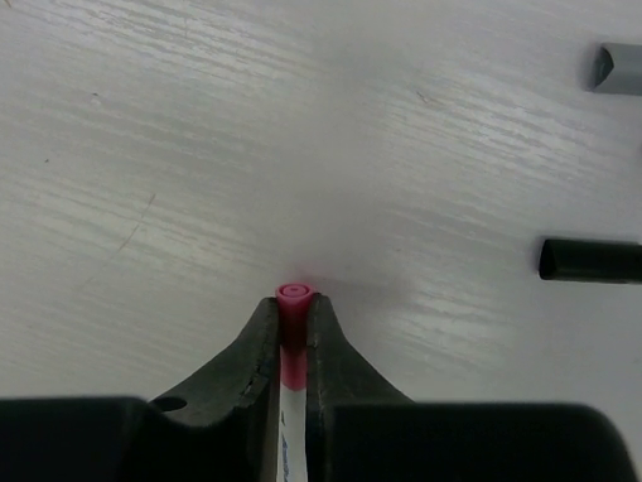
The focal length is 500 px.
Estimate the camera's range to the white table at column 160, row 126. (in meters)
0.145 m.
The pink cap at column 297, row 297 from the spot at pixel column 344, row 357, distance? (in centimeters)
4.6 cm.
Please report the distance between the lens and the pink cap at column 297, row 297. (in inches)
5.5 in.
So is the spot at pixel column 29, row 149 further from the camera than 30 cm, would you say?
Nope.
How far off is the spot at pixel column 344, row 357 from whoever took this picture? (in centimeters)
9.5 cm.
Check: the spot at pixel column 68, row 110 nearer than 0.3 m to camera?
Yep.
